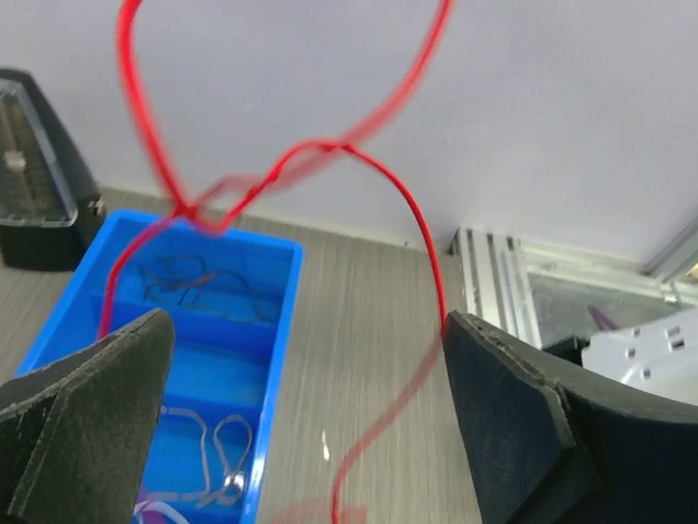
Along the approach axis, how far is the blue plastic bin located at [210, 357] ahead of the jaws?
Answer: 15.5 centimeters
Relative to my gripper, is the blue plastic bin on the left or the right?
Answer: Left
